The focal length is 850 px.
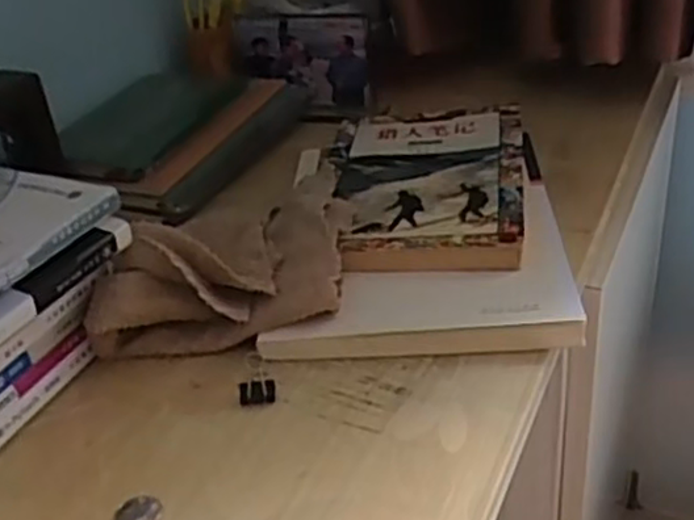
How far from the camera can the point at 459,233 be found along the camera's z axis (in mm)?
534

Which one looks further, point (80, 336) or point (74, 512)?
point (80, 336)

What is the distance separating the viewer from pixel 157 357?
500 mm

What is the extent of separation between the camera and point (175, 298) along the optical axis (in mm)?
494

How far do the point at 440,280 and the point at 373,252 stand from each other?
0.046 m

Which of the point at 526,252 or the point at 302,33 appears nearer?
the point at 526,252

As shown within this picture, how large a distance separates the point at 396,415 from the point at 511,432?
60 millimetres

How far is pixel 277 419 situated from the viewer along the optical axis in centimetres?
45.0

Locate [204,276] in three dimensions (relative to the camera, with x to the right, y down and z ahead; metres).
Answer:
(-0.085, 0.010, 0.506)

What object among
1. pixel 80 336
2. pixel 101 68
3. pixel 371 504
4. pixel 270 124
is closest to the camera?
pixel 371 504

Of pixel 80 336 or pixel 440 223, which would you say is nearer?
pixel 80 336

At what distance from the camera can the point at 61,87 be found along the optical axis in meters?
1.422

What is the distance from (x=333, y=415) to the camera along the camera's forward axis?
0.448 m

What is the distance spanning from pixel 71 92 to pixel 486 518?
4.090 feet

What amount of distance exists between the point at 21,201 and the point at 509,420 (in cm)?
28.8

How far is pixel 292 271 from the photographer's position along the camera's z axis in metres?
0.513

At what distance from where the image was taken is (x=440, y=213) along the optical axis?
1.851 feet

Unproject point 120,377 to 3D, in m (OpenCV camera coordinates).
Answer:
(-0.131, 0.068, 0.489)

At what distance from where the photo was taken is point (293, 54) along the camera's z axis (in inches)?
30.13

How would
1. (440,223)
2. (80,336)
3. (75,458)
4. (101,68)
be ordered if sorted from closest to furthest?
(75,458)
(80,336)
(440,223)
(101,68)

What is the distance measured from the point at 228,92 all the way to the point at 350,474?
442mm

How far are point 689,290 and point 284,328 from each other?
2.199ft

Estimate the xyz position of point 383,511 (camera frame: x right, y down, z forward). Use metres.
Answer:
(0.017, 0.116, 0.388)
